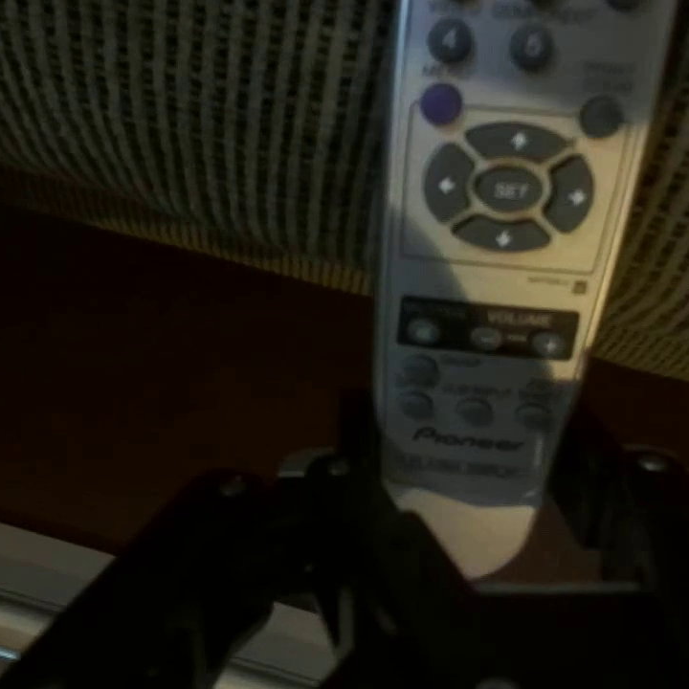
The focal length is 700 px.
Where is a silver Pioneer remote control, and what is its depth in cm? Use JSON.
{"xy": [524, 79], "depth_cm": 11.2}
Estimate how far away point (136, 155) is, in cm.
17.1
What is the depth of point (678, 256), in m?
0.157
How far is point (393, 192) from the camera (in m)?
0.123
